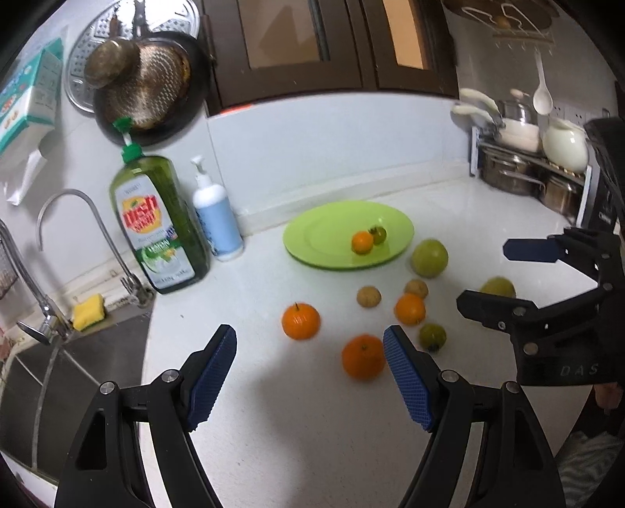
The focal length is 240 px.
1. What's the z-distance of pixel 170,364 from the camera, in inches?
about 9.5 in
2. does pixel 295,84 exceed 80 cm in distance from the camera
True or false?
false
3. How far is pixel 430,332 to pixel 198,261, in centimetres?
about 34.5 cm
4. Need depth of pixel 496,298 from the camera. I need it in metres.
about 0.100 m
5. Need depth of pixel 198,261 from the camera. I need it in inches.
about 14.3 in
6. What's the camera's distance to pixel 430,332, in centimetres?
about 20.3 cm
